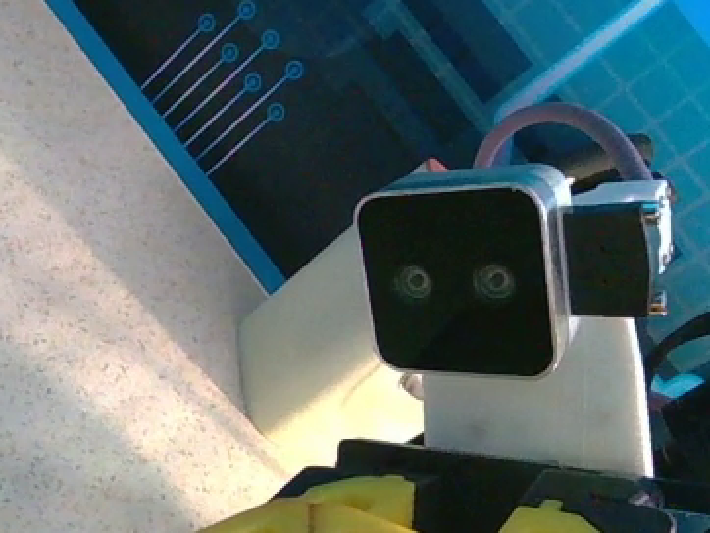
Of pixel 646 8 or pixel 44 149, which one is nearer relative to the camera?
pixel 44 149

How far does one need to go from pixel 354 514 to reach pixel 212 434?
43.2 cm

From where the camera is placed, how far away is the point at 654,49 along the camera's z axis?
633 millimetres

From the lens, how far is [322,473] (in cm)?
16.5

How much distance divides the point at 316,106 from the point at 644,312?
23.22 inches

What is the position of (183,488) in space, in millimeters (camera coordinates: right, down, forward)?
(-102, 132, 445)

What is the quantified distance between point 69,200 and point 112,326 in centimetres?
10.7

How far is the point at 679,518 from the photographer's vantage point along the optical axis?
6.17 inches

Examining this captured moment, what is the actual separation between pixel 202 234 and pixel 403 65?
23.2cm

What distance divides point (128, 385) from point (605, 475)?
0.36m

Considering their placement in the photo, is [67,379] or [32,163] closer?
[67,379]

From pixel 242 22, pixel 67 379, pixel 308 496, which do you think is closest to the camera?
pixel 308 496

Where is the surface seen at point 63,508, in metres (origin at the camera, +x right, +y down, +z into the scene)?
(-0.144, 0.120, 0.367)

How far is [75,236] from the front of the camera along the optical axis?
1.665 feet

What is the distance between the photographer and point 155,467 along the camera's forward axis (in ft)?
1.43

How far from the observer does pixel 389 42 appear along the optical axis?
68.4cm

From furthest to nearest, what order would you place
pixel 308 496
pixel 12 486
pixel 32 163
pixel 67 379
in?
pixel 32 163 → pixel 67 379 → pixel 12 486 → pixel 308 496

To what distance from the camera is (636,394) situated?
6.45 inches

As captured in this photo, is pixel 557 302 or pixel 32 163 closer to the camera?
pixel 557 302

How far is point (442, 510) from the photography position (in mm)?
163

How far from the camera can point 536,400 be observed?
171mm

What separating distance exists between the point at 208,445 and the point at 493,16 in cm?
42.6

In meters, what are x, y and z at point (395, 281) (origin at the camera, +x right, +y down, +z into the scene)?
(0.008, 0.003, 0.167)
